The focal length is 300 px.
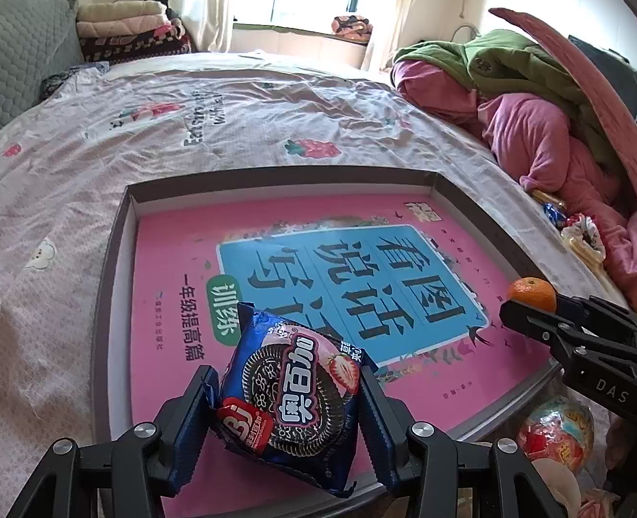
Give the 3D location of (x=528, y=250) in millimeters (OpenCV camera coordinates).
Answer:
(250, -19, 289)

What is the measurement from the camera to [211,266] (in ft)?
0.590

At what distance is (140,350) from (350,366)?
0.344ft

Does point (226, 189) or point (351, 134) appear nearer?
point (226, 189)

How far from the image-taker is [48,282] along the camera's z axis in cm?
13.3

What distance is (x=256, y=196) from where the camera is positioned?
23.9 centimetres

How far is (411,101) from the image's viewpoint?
2.614 ft

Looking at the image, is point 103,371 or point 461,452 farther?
point 103,371

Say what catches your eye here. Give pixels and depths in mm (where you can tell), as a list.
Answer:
- shallow grey tray (112, 301): 124 mm
- blue panel (340, 278): 190 mm
- pale floral sheet (27, 195)
- blue Oreo cookie packet (292, 398): 91 mm

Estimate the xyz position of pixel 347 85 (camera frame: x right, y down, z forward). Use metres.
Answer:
(0.090, -0.475, 0.713)

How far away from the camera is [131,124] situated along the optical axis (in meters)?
0.325

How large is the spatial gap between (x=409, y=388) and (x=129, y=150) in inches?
13.83

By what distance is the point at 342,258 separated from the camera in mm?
205

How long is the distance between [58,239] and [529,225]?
1.774 ft

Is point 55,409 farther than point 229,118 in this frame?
No

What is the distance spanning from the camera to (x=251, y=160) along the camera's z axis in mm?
300

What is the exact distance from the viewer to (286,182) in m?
0.245

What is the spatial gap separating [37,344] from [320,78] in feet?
2.642
